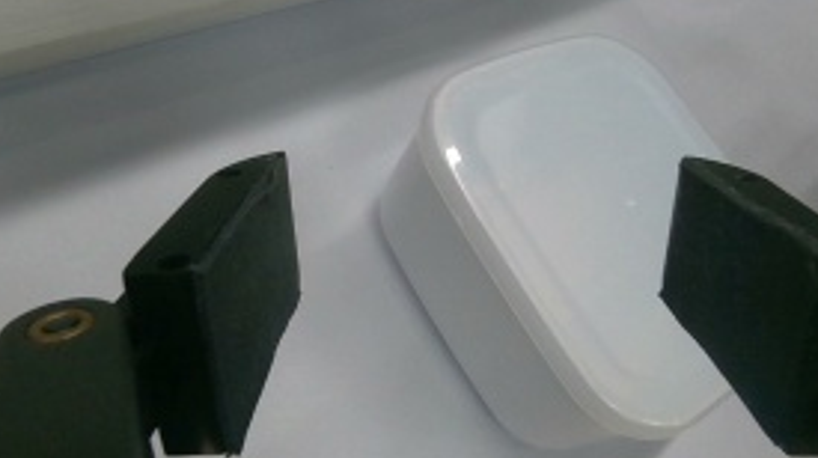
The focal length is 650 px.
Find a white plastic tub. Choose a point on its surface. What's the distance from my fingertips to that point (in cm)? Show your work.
Where the fingertips would meet: at (468, 189), depth ~ 10.8 cm
White plastic tub: at (525, 209), depth ~ 18.6 cm
Forward = object depth - fingertip depth = 18.6 - 10.8 = 7.8 cm
Right of the fingertips ~ 2.0 cm
Down from the fingertips ~ 0.2 cm
Straight-line distance = sqrt(forward**2 + right**2 + down**2) = sqrt(7.8**2 + 2.0**2 + 0.2**2) = 8.1 cm
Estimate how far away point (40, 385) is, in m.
0.063
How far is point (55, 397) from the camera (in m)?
0.061
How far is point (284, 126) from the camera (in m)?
0.241
